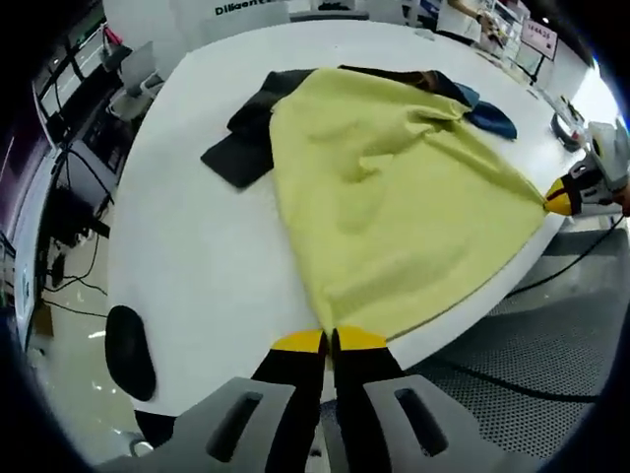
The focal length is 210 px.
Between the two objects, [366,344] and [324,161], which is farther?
[324,161]

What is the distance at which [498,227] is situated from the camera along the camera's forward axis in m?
0.164

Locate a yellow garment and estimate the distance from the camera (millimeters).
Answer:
(394, 187), 177 millimeters

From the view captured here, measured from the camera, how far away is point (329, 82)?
196mm

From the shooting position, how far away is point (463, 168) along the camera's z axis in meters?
0.193

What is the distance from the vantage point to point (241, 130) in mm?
212

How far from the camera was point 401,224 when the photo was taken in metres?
0.162

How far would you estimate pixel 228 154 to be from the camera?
205 millimetres

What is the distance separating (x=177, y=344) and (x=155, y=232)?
0.122m

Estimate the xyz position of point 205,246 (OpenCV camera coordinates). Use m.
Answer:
(-0.104, 0.010, 0.171)

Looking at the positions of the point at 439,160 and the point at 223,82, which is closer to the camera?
the point at 439,160

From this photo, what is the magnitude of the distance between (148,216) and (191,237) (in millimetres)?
86

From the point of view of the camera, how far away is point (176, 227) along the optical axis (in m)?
0.179

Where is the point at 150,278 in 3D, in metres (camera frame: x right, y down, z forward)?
(-0.175, 0.043, 0.159)

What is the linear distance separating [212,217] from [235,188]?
37 mm

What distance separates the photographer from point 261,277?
160mm

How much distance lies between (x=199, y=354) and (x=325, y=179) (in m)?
0.188

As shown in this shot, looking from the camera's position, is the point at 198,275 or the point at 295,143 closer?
the point at 198,275

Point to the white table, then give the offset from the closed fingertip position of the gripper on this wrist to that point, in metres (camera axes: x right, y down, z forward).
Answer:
(197, 246), offset (-0.111, -0.041, 0.047)
